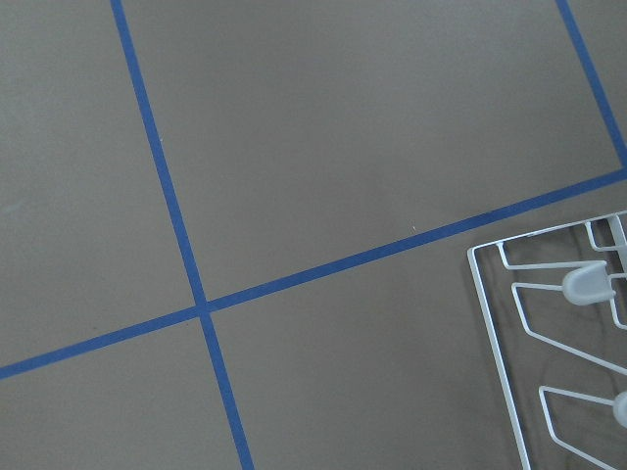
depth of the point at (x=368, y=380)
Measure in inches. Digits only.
15.9
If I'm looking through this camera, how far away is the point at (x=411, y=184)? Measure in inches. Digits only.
16.5
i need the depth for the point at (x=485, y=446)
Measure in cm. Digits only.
39.2
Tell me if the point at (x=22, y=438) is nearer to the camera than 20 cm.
no
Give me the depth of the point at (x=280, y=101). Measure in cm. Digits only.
43.3
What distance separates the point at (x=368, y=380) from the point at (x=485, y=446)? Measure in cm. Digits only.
11.4
